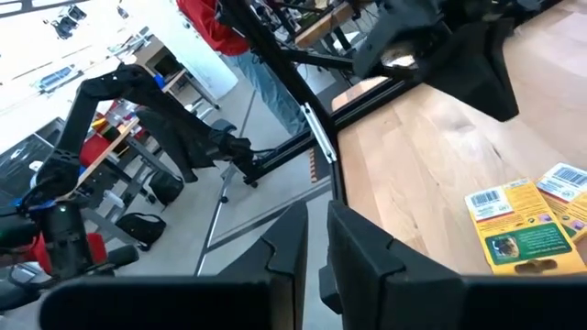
To center the gripper on the box at (528, 247), go left or right?
right
How much further along its pointing direction must the tool tip go to reach the level of the box at (528, 247)? Report lengths in millimetres.
148 millimetres
